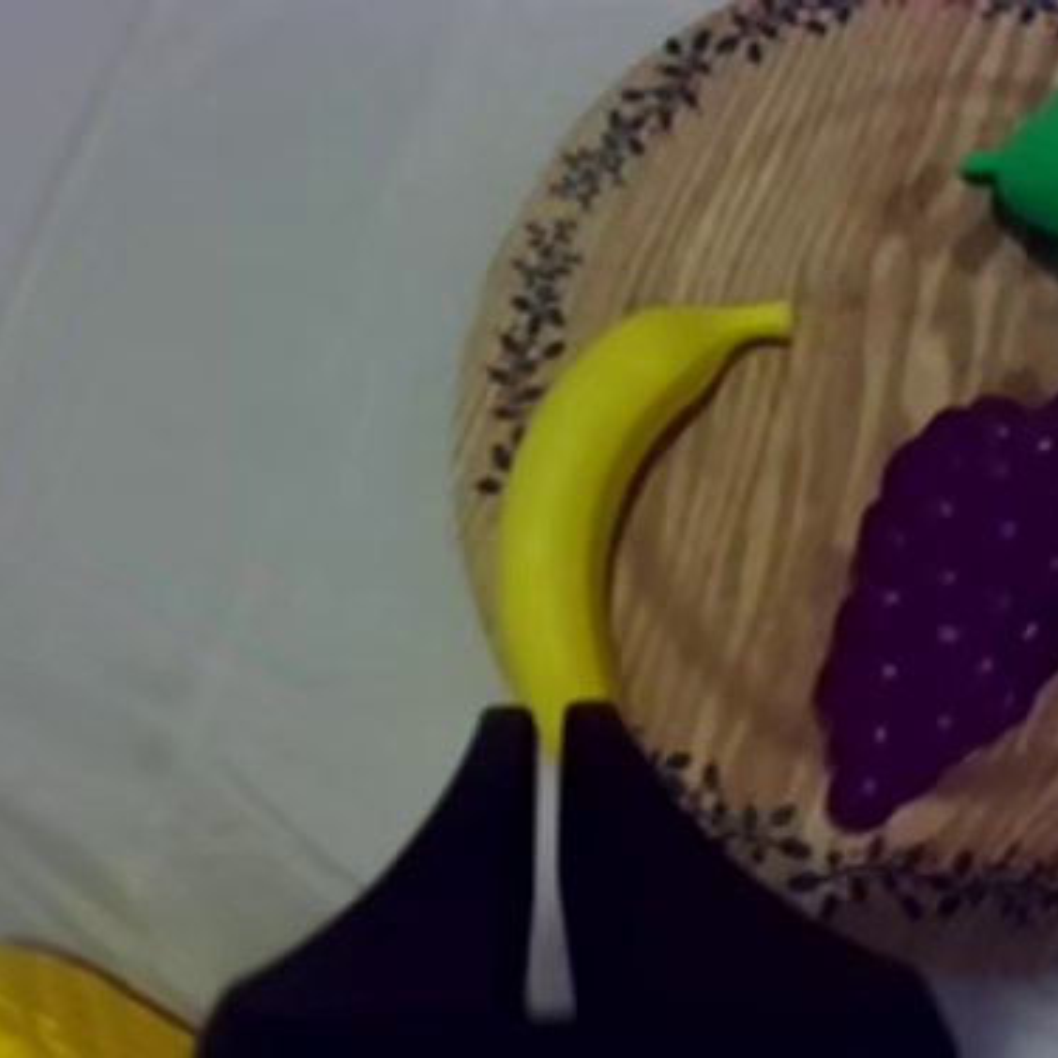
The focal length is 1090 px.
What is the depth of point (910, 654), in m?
0.26
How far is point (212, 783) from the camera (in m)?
0.39
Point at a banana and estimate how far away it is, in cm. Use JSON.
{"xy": [645, 370], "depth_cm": 31.7}
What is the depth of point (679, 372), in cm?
31.9
